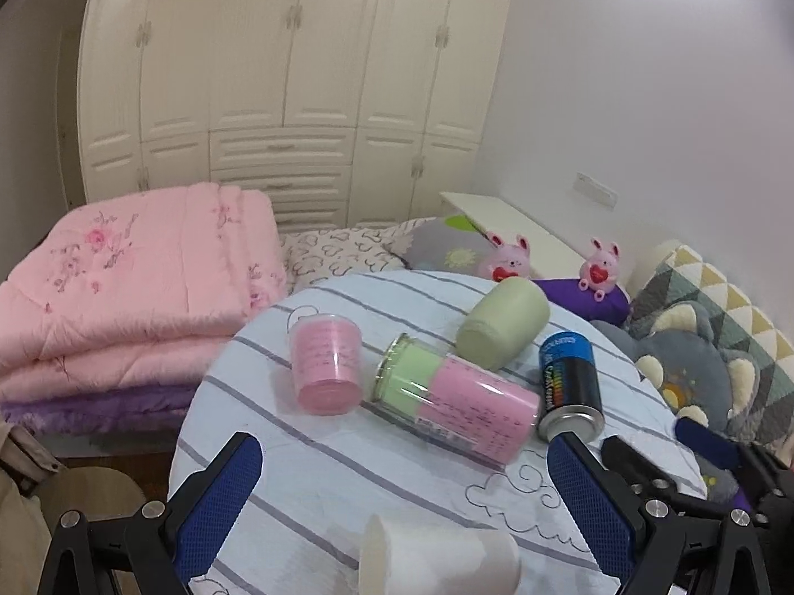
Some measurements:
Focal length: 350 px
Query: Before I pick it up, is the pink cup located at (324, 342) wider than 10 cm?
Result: no
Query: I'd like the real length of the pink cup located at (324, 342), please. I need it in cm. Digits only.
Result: 8.7
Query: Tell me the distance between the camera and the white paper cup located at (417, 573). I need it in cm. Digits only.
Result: 14.4
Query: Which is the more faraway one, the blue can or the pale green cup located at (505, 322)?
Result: pale green cup
